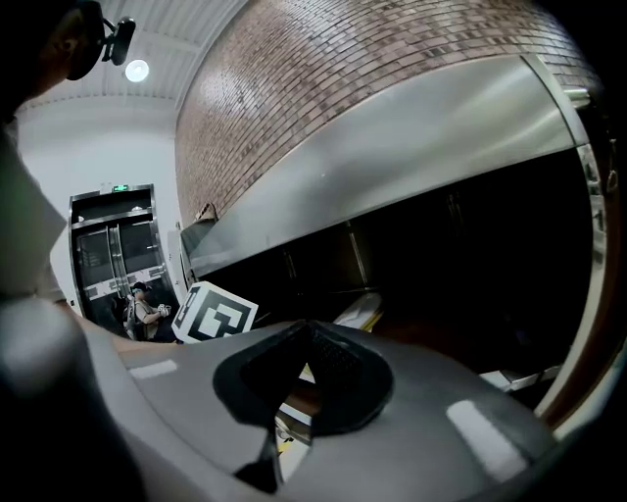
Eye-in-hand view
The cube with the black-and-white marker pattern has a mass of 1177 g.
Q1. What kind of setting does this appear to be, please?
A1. An indoor room with a brick wall.

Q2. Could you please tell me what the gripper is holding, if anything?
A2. Nothing that can be clearly seen.

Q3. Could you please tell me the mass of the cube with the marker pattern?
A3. The cube with the marker pattern has a mass of 1177 g.

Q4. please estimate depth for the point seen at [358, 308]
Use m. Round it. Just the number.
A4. 0.33

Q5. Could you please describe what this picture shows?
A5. A fisheye view from a gripper shows a long metal hood-like panel on a brick wall, a cube with a black-and-white marker pattern, and a person near dark-framed doors in the background.

